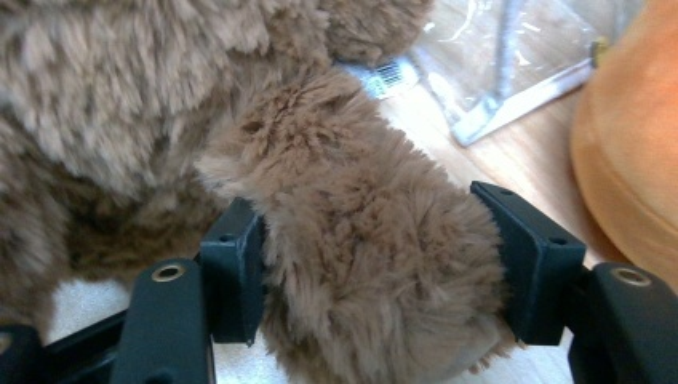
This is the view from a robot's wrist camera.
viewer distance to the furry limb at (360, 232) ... 3.1 in
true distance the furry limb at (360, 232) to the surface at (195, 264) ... 1.4 in
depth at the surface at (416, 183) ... 3.4 in
